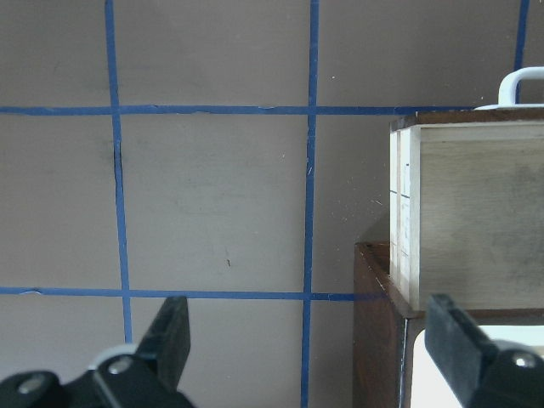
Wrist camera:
Can you tell how far the dark wooden drawer case @ (x=374, y=322) is from the camera? Answer: Maybe 38.6 cm.
depth of the spot at pixel (x=99, y=46) relative to the spot at pixel (x=399, y=346), how much more Answer: The spot at pixel (x=99, y=46) is farther by 15.8 cm.
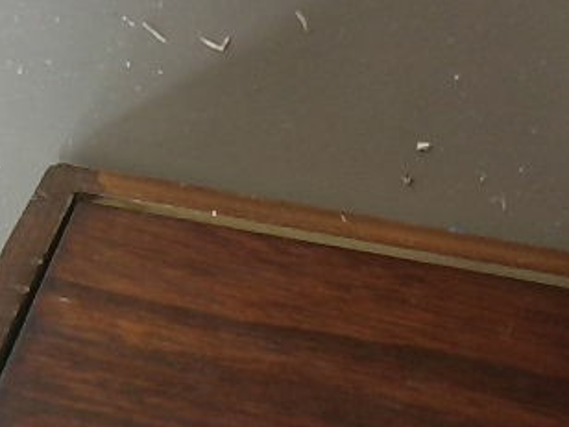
Can you tell how far the spot at pixel (x=200, y=206) is from the camera? Answer: Maybe 26.0 cm.
